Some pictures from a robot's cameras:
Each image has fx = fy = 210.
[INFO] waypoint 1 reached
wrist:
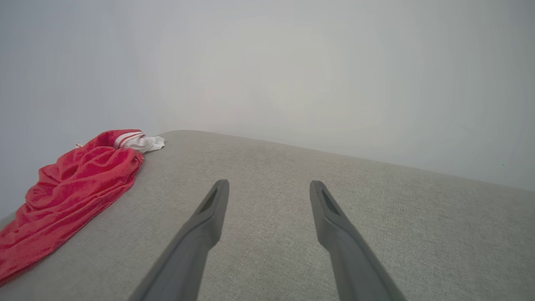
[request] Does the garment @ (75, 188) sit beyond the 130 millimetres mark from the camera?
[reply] yes
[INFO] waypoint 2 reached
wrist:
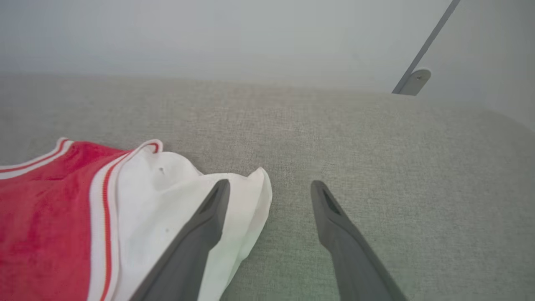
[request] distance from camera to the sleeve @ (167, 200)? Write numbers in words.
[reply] one hundred thirty-six millimetres
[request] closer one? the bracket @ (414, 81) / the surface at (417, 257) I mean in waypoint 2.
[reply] the surface at (417, 257)
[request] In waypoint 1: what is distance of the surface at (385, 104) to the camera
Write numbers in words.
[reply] four hundred twenty-five millimetres
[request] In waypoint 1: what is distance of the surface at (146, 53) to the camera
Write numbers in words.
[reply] six hundred eighty-three millimetres
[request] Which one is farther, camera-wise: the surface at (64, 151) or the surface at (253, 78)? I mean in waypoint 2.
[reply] the surface at (253, 78)
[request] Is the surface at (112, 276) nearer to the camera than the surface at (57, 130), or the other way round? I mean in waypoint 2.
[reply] the surface at (112, 276)
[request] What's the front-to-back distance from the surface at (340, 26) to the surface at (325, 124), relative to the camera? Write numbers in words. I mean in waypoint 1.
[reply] one hundred ten millimetres
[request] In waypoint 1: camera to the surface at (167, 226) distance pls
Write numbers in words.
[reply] two hundred fifty-nine millimetres
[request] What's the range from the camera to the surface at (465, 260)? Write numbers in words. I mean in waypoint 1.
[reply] one hundred seventy-nine millimetres
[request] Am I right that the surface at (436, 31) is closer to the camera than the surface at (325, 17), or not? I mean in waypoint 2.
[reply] no
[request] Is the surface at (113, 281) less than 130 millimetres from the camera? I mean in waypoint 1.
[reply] no
